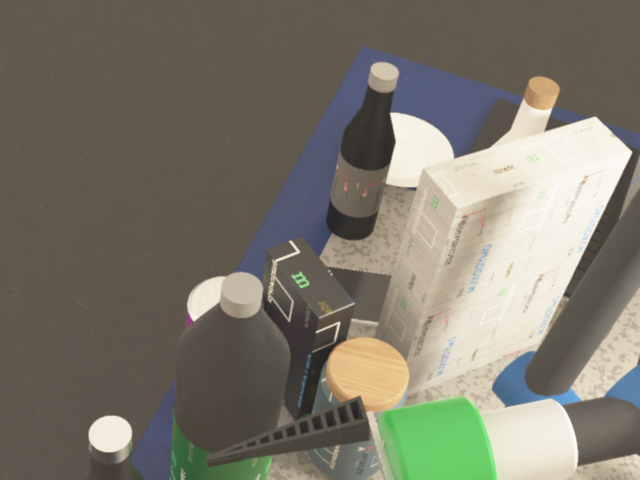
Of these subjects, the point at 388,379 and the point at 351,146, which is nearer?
the point at 388,379

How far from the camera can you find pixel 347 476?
96.0cm

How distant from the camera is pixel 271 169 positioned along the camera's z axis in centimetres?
227.8

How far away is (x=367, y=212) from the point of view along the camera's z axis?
116.6cm

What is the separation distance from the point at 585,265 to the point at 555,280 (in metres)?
0.19

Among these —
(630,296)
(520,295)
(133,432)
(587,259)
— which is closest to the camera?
(630,296)

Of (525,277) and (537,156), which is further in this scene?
(525,277)

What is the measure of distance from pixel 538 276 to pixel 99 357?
3.544ft

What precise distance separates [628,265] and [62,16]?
2.08 m

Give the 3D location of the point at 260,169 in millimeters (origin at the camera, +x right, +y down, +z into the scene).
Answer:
(-136, -161, 2273)

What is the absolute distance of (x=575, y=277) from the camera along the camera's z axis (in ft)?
3.90

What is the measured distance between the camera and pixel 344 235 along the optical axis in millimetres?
1193

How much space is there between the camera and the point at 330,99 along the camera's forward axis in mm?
2481

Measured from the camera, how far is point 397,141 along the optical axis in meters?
1.33

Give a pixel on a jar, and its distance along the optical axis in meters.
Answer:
[377,389], 0.888 meters

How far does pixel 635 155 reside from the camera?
53.71 inches

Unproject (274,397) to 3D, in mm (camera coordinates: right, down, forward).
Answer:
(-35, 121, 768)

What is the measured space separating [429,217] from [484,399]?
0.28 meters

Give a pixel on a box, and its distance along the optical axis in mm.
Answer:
(495, 248), 918 mm
